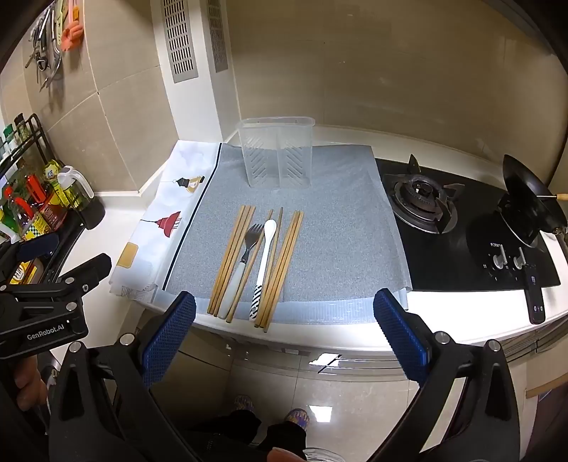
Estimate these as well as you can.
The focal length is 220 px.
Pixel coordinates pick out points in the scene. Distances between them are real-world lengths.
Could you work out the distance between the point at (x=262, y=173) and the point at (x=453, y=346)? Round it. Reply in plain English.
The Euclidean distance from the point at (x=262, y=173) to the point at (x=453, y=346) measures 0.46 meters.

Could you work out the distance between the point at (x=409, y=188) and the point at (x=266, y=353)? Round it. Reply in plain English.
The Euclidean distance from the point at (x=409, y=188) to the point at (x=266, y=353) measures 1.01 meters.

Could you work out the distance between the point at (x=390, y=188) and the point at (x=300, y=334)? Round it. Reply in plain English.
The Euclidean distance from the point at (x=390, y=188) to the point at (x=300, y=334) measures 0.38 meters.

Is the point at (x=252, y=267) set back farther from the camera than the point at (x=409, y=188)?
no

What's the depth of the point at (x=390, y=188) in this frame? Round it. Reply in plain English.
The distance from the camera to the point at (x=390, y=188) comes out to 0.46 meters.

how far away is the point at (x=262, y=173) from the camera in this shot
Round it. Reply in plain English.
In camera coordinates, the point at (x=262, y=173) has a depth of 0.47 meters.

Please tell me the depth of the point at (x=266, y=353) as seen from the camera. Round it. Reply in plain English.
The depth of the point at (x=266, y=353) is 1.03 meters.

